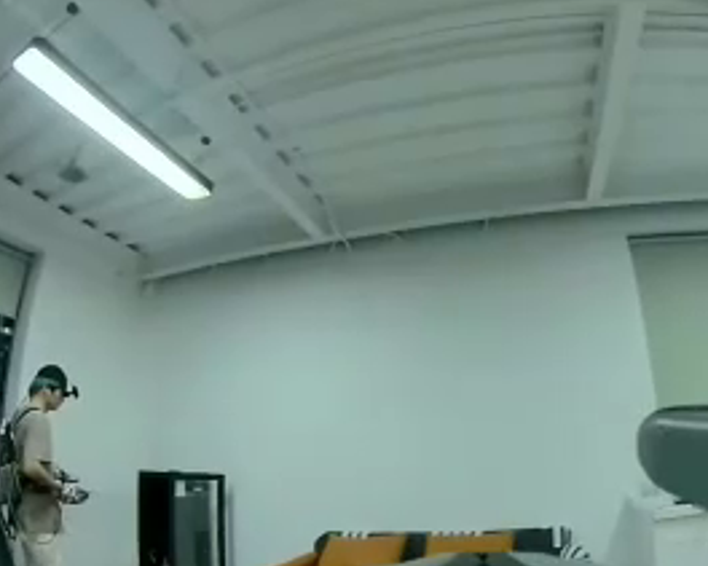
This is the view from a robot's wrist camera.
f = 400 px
Query: How much farther from the camera is pixel [170, 422] than pixel [473, 215]?
Result: 1.8 feet
Query: Which is farther out, pixel [502, 81] or pixel [406, 492]?
Result: Pixel [406, 492]
Query: How far away does pixel [510, 119] sit from the point where this was shot?
Result: 6.7 feet
Query: how far is pixel [170, 422] from pixel [258, 229] in real life
Result: 5.4 feet
